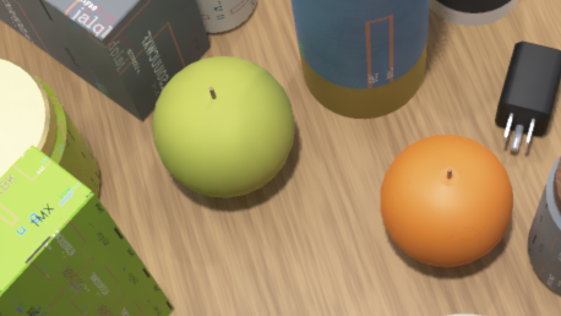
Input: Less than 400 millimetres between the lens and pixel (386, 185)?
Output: no
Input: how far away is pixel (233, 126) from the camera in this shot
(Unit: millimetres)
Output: 572 millimetres
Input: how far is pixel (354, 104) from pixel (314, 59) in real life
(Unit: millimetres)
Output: 44 millimetres
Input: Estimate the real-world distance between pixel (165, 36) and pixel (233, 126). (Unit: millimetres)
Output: 82 millimetres
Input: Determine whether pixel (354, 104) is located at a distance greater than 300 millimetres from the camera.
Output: yes
